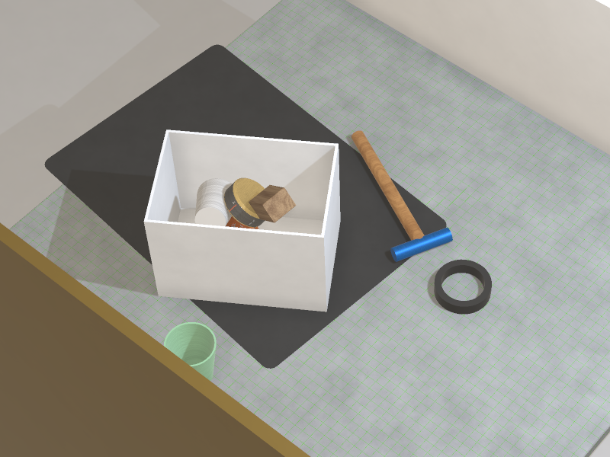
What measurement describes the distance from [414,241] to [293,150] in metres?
0.28

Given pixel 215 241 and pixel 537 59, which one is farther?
pixel 537 59

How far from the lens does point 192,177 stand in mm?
2748

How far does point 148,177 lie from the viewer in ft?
9.44

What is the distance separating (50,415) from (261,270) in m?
0.43

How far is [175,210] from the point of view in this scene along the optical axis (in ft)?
9.12

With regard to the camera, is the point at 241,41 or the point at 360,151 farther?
the point at 241,41

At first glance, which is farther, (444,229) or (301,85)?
(301,85)

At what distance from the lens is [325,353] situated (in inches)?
103.72

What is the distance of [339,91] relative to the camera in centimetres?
299.0

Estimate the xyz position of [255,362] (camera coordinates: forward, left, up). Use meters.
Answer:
(2.628, 0.084, -0.229)

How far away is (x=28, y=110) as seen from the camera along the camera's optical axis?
12.616 ft

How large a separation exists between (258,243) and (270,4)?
5.298 ft

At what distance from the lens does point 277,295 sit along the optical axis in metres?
2.66

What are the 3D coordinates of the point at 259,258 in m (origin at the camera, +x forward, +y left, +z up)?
(2.580, 0.076, -0.051)

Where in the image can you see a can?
[241,200]

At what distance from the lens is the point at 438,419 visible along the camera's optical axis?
255.0cm

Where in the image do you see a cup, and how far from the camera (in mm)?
(212, 202), 2624 mm

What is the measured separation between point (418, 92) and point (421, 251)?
39.0cm
